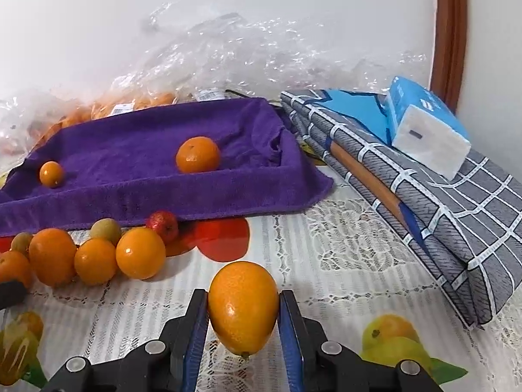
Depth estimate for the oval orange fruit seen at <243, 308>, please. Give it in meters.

0.097 m

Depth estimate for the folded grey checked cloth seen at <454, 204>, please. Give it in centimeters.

17.9 cm

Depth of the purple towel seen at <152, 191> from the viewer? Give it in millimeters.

194 mm

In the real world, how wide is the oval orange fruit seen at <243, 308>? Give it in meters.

0.028 m

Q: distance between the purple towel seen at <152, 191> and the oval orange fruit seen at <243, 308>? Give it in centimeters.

13.2 cm

